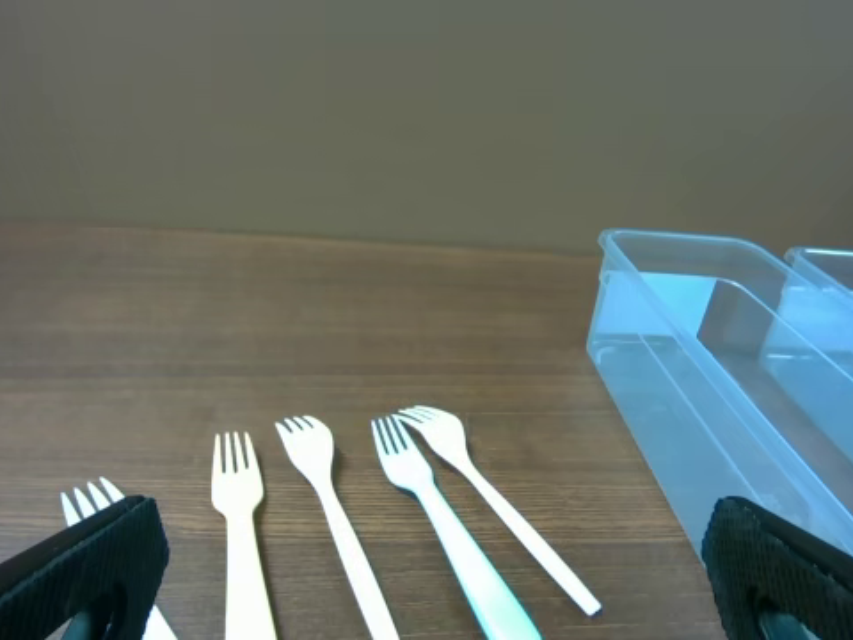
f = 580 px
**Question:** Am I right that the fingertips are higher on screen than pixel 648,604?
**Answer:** yes

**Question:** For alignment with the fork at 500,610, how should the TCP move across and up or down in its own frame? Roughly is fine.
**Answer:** 3 centimetres right, 16 centimetres down

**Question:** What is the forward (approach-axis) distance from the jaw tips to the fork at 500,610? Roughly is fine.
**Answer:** 11 centimetres

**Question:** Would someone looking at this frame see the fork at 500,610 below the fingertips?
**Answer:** yes

